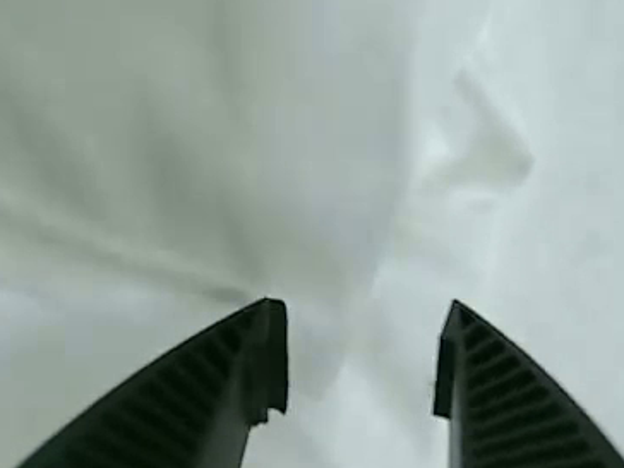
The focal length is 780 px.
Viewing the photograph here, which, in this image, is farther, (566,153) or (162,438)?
(566,153)

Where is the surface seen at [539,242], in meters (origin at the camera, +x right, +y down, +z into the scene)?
(0.043, 0.002, 0.149)

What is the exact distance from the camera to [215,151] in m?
0.143

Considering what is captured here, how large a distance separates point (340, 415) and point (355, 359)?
0.044 ft

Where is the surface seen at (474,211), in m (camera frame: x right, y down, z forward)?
(0.030, -0.004, 0.147)

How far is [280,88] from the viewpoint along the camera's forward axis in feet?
0.455

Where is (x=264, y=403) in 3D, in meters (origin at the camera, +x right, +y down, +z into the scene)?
(-0.008, 0.028, 0.127)

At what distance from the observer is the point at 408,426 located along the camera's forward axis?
0.162 meters

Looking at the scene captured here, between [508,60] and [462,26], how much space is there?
0.034 feet

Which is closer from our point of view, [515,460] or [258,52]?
[515,460]

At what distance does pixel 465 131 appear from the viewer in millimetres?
141

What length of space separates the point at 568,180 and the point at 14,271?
0.107m

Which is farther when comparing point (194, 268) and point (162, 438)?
point (194, 268)

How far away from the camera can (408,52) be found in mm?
137

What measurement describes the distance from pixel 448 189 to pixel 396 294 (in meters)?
0.023

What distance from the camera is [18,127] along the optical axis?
0.141 metres

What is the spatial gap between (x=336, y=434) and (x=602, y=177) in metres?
0.073

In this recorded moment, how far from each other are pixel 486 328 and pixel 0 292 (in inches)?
3.65

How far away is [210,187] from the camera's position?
0.476ft

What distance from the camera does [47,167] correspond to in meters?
0.144

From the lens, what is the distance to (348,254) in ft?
0.490
